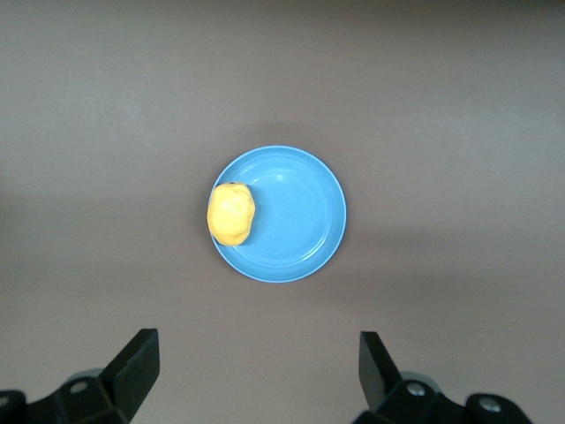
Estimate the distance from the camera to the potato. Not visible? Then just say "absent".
452 millimetres

